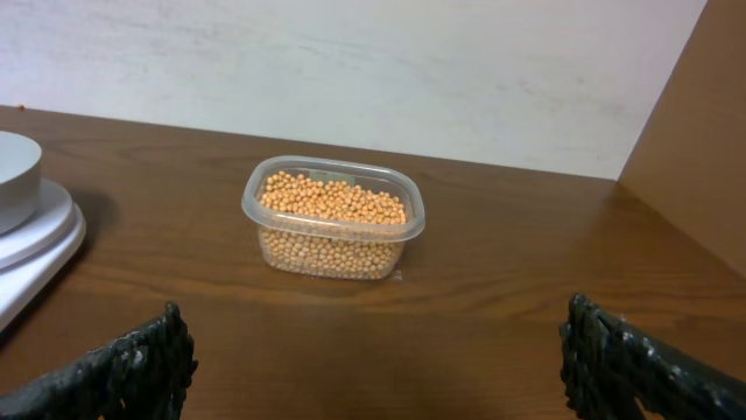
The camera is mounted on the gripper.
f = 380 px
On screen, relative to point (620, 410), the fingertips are higher.
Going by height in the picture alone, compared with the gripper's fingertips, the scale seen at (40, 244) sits higher.
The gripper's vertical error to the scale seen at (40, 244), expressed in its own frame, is 7.1cm down.
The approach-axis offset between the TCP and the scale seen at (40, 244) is 17.2cm.
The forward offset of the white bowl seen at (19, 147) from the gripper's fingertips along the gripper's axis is 22.5cm.
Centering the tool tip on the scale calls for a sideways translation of 24.9cm to the left.
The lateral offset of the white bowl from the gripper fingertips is 28.7cm to the left.
